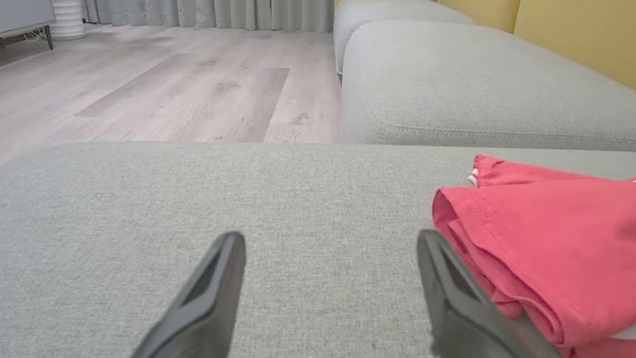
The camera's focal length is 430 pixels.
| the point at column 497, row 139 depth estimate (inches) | 24.2 |
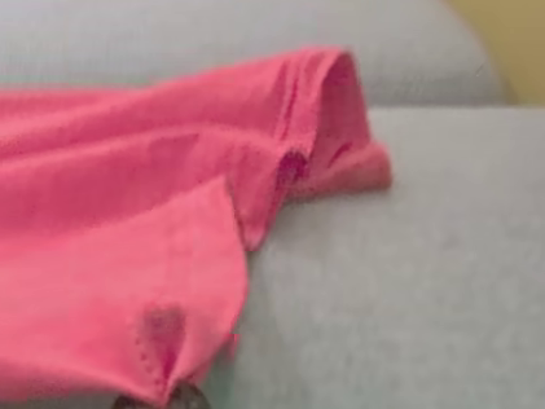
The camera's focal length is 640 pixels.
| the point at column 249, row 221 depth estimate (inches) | 8.5 |
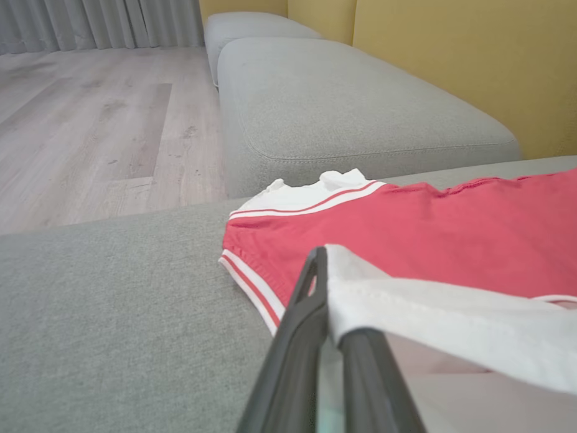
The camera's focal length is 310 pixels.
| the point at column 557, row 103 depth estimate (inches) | 21.0 |
